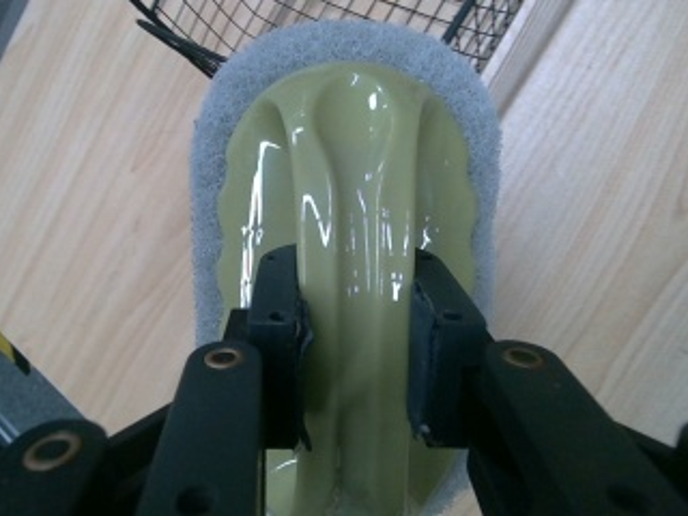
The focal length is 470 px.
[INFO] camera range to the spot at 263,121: 9.5cm
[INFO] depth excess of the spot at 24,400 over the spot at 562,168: 86.7cm
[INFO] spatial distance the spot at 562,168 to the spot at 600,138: 2.2cm
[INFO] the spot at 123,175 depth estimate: 31.5cm
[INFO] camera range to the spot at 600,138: 23.6cm
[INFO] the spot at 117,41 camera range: 32.9cm
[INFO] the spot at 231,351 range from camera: 7.2cm
